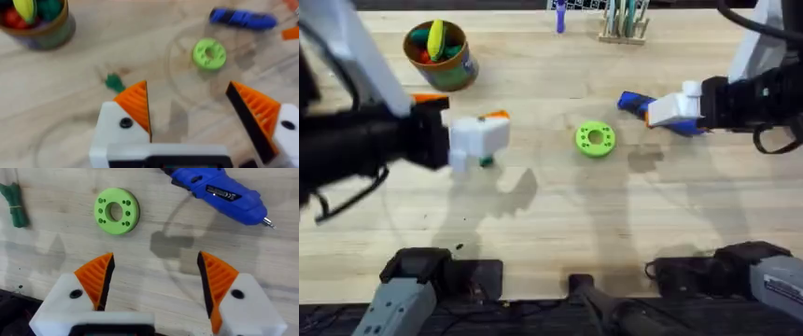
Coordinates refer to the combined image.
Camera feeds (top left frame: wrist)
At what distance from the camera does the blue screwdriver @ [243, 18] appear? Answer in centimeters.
48.2 centimetres.
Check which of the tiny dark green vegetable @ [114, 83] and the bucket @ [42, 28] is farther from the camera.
The tiny dark green vegetable.
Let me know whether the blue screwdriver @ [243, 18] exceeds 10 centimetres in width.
Nope.
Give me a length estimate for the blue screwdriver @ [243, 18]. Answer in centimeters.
20.5 centimetres.
